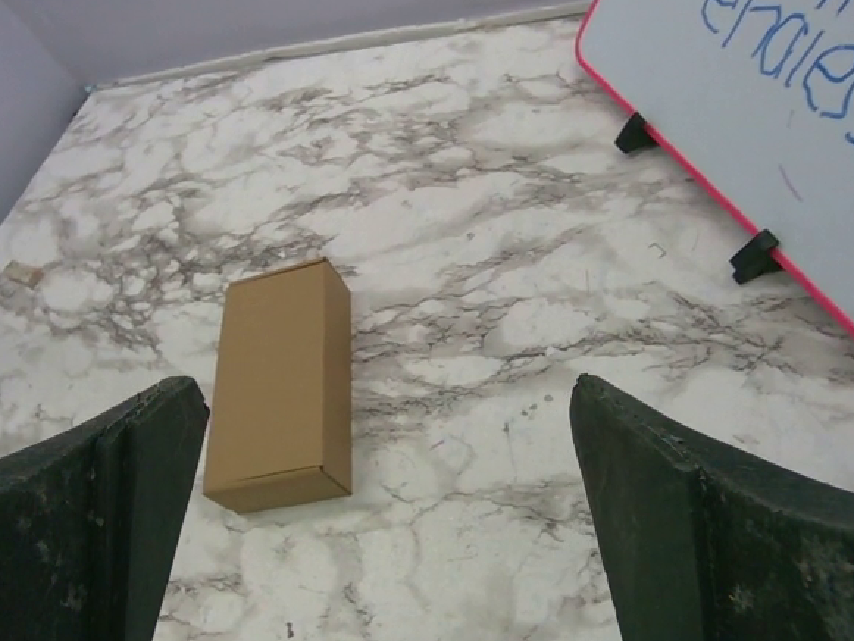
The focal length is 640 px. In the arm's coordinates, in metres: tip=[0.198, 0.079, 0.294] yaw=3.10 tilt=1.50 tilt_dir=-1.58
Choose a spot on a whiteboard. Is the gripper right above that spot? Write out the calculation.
Whiteboard: at (816, 69)
Spot straight below the gripper: (562, 611)
Error right in the picture: about 0.211 m
Error up in the picture: about 0.276 m
Picture right, in the arm's axes = (cos(yaw), sin(yaw)) = (cos(3.10), sin(3.10)) = (-0.999, 0.042)
Picture up, in the arm's axes = (-sin(yaw), cos(yaw)) = (-0.042, -0.999)
Move = error right * picture right + error up * picture up = 0.211 * (-0.999, 0.042) + 0.276 * (-0.042, -0.999) = (-0.222, -0.267) m
New position = tip + move = (0.198, 0.079) + (-0.222, -0.267) = (-0.024, -0.188) m
Distance to move = sqrt((-0.222)^2 + (-0.267)^2) = 0.347 m
Lined up (within 0.02 m)? 0.347 >= 0.02, so no
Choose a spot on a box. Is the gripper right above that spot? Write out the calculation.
Box: at (280, 428)
Spot straight below the gripper: (562, 611)
Error right in the picture: about -0.169 m
Error up in the picture: about 0.117 m
Picture right, in the arm's axes = (cos(yaw), sin(yaw)) = (cos(3.10), sin(3.10)) = (-0.999, 0.042)
Picture up, in the arm's axes = (-sin(yaw), cos(yaw)) = (-0.042, -0.999)
Move = error right * picture right + error up * picture up = -0.169 * (-0.999, 0.042) + 0.117 * (-0.042, -0.999) = (0.164, -0.124) m
New position = tip + move = (0.198, 0.079) + (0.164, -0.124) = (0.362, -0.045) m
Distance to move = sqrt(0.164^2 + (-0.124)^2) = 0.206 m
Lined up (within 0.02 m)? 0.206 >= 0.02, so no
